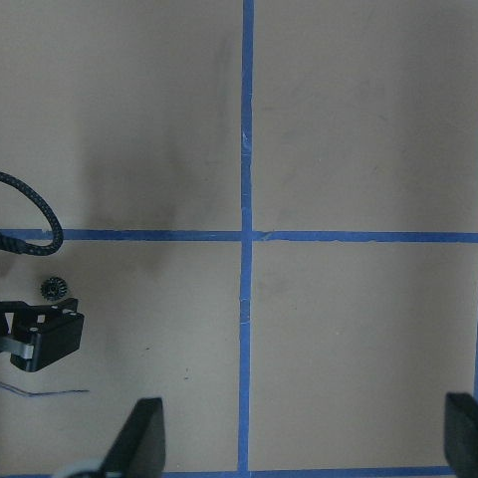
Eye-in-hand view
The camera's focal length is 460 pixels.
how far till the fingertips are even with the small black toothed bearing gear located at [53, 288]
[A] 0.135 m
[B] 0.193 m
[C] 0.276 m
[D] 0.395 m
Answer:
C
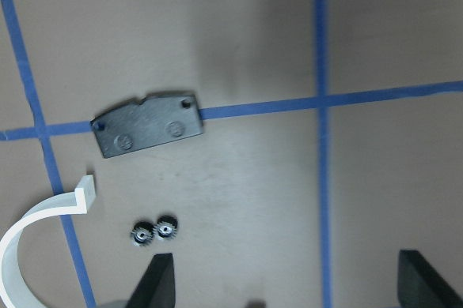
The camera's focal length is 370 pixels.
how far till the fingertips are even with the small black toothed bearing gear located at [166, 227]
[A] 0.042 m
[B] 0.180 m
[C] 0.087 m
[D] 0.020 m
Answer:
B
